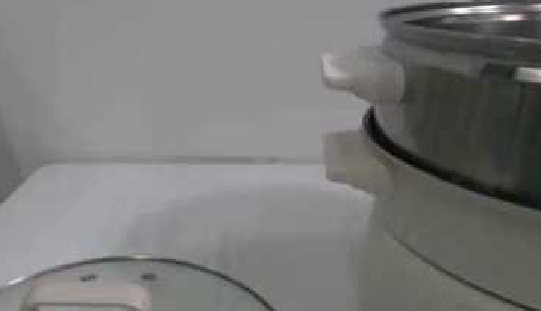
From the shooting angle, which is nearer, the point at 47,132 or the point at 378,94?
the point at 378,94

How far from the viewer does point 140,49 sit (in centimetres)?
65.1

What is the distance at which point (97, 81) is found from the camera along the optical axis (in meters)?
0.663

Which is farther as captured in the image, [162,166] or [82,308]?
[162,166]

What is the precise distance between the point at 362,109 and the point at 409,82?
0.393 metres

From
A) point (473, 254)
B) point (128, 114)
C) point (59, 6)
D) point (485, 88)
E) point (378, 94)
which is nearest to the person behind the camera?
point (485, 88)

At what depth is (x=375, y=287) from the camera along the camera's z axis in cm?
36.8

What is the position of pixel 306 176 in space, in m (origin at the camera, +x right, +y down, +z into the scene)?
(0.045, 0.029, 0.660)

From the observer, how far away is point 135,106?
2.218ft

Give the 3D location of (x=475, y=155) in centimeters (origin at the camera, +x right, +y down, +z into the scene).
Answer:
(10.0, 0.1, 26.1)

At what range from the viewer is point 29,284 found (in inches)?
16.26

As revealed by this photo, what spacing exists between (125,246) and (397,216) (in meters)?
0.283

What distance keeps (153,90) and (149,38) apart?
67 millimetres

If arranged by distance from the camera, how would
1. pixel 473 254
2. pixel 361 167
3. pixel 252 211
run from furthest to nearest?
pixel 252 211 > pixel 361 167 > pixel 473 254

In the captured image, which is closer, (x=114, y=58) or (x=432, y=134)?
(x=432, y=134)

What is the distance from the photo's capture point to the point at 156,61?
657mm

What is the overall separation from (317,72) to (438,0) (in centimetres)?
15.9

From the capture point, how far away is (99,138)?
2.262 feet

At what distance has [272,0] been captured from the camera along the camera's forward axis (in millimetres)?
635

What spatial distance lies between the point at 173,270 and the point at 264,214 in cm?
15.2

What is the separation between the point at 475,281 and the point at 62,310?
251 millimetres

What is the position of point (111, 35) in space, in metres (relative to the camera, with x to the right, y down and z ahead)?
(-0.208, -0.155, 0.644)

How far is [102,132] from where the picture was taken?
687 mm
